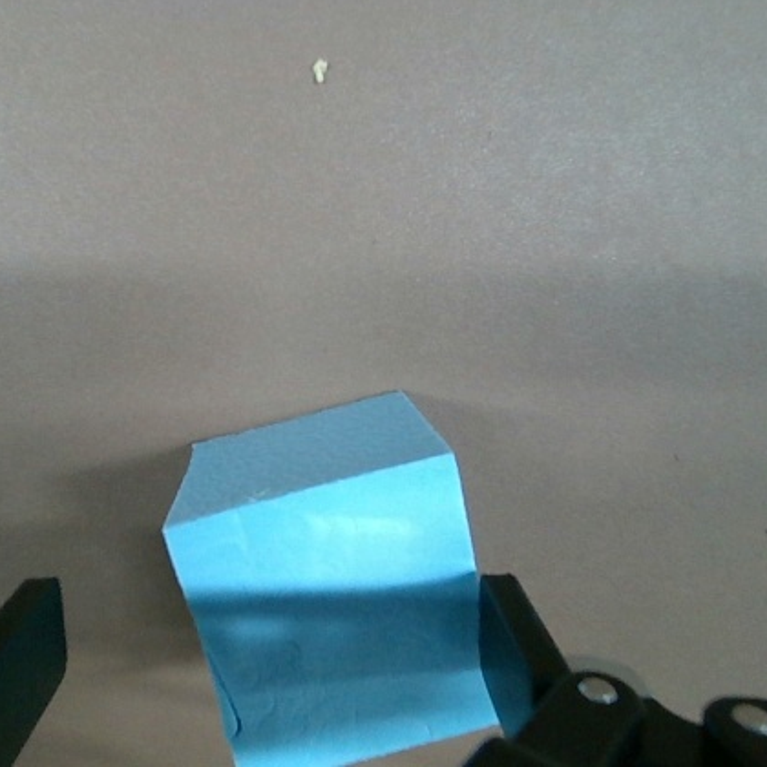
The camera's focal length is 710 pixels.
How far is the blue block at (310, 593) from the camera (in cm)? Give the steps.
Real span: about 5.7 cm
Edges: (195, 623), (471, 552)
Apparent span = sqrt((471 - 195)^2 + (623 - 552)^2) = 285 px
Depth = focal length * real span / apparent span = 710 * 5.7 / 285 = 14.2 cm
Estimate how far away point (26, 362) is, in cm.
18.6
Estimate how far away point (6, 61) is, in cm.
17.5
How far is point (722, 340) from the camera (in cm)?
20.0
